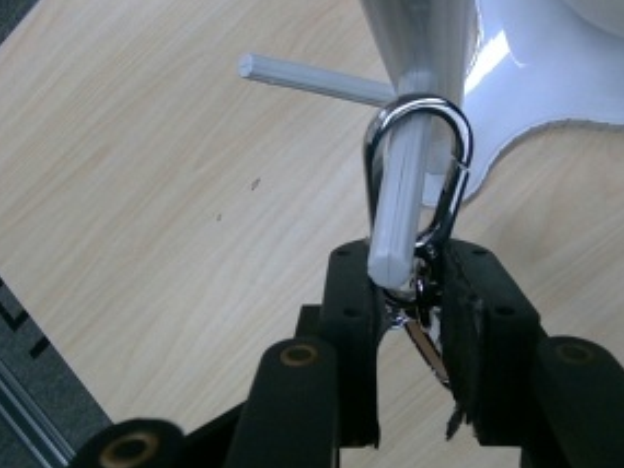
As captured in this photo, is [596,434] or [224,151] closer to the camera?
[596,434]

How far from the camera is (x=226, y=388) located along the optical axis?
322 mm

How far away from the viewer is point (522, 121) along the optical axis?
0.846 feet

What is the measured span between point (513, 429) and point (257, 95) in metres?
0.281

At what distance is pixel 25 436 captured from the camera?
3.748 ft

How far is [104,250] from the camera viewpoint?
0.347 meters

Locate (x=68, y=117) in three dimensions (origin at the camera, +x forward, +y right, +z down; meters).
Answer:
(0.355, -0.167, -0.081)

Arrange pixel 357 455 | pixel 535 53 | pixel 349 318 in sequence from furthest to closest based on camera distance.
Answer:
pixel 357 455
pixel 535 53
pixel 349 318

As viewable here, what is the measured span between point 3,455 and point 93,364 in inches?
41.73

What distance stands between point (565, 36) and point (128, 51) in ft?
0.923

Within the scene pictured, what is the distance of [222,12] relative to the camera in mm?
325

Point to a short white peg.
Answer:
[399, 213]

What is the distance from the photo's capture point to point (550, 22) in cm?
25.7

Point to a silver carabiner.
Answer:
(421, 165)

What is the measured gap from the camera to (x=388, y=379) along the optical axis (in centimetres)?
29.3

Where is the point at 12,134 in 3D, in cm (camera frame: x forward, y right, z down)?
(36.7, -21.2, -7.1)

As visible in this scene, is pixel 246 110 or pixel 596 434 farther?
pixel 246 110

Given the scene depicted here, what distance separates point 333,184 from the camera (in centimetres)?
30.3

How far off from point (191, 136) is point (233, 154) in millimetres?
32
